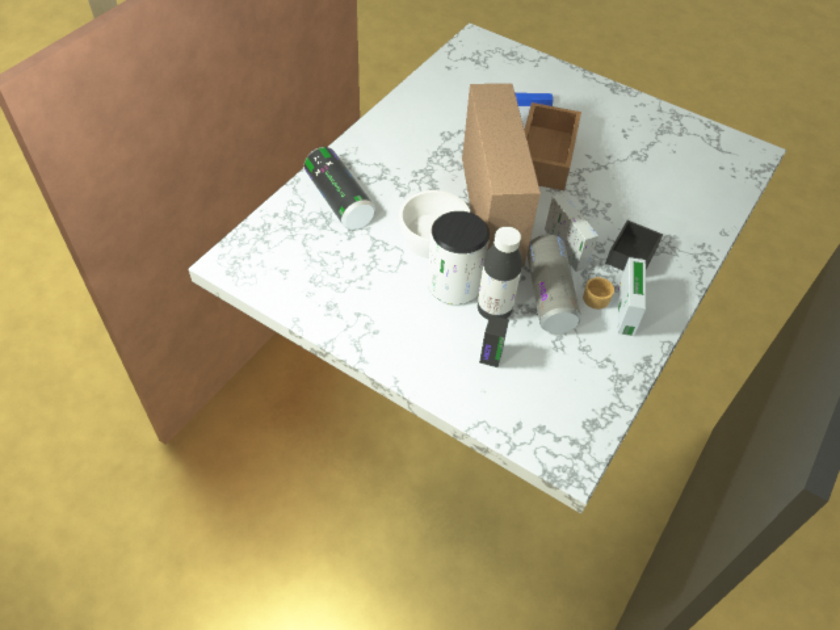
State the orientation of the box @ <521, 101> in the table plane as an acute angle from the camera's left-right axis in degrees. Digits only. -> 0
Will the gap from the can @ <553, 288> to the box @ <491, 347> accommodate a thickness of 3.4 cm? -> Yes
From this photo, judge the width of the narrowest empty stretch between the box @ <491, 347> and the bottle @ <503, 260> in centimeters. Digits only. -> 4.2
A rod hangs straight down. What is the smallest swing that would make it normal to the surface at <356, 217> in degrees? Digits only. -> 89
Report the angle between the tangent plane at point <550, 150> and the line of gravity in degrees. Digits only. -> 90
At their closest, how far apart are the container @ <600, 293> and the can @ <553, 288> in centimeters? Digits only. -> 1.8
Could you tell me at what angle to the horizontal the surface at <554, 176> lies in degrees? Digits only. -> 90
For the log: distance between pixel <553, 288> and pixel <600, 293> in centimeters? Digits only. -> 9.4
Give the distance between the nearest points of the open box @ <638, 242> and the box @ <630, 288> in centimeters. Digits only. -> 2.2
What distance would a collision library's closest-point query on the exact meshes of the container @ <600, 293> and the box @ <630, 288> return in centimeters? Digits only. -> 1.1
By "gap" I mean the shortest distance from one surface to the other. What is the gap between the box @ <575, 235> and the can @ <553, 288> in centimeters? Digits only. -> 0.8
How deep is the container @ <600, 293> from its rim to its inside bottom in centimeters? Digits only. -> 1.8
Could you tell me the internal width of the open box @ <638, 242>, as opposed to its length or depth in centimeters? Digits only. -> 4.7
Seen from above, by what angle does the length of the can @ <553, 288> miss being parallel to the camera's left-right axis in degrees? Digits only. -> 87
